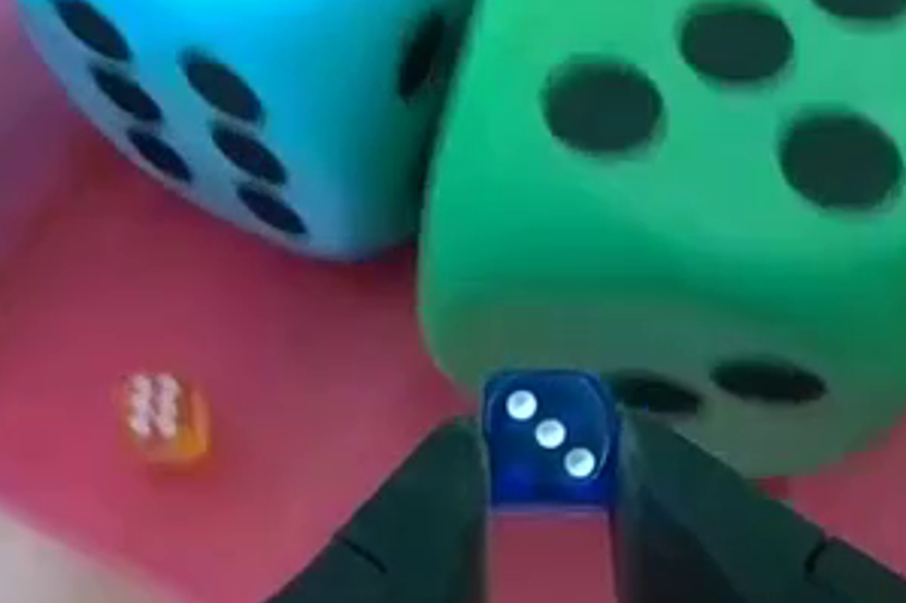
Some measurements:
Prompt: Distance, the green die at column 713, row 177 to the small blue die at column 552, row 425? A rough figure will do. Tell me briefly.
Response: About 5 cm.

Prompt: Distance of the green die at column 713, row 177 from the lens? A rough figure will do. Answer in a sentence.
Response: The green die at column 713, row 177 sits about 13 cm away.

